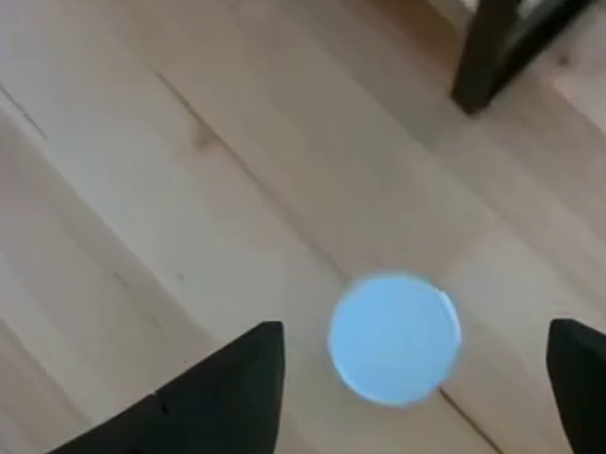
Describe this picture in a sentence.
A round, pale blue-white object sits on a light wooden surface, with dark gripper fingers at the bottom edge and a dark leg-like piece at the top right.

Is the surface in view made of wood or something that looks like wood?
Yes, it has the grain and plank lines of light wood.

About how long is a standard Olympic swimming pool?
An Olympic swimming pool is 50 metres long.

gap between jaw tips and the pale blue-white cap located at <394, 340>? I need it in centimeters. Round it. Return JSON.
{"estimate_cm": 1}

